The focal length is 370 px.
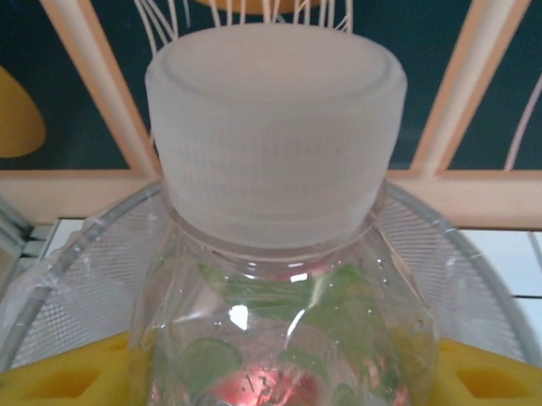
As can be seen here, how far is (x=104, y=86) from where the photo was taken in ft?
1.22

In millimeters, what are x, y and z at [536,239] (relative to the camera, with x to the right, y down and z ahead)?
(369, 50, 509)

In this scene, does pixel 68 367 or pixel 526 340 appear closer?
pixel 68 367

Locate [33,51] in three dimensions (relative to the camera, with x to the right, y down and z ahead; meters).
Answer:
(-0.222, -0.141, 0.344)

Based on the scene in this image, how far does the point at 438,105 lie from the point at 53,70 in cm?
38.1

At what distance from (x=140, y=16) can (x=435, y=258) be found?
0.973 ft

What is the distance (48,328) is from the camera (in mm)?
200

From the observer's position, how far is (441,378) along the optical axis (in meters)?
0.07

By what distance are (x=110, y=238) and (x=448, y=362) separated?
205mm

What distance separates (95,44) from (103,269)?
22.2 centimetres

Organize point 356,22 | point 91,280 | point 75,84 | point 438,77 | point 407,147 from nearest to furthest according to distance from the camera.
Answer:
point 91,280
point 356,22
point 438,77
point 75,84
point 407,147

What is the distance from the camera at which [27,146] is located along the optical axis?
448 millimetres

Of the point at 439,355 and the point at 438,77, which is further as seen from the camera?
the point at 438,77

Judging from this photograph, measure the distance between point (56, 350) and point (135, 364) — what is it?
0.17 metres

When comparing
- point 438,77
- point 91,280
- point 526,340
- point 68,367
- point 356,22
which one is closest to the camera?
point 68,367

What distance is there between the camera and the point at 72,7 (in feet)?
1.01

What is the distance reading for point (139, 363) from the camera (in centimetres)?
7.4

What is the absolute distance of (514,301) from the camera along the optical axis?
18.4 cm

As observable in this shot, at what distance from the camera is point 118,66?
0.35 meters

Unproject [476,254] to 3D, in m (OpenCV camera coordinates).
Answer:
(0.111, 0.028, 0.198)

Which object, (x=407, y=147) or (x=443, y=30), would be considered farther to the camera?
(x=407, y=147)

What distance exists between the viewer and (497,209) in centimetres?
50.1

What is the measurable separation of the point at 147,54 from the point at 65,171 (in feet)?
0.76
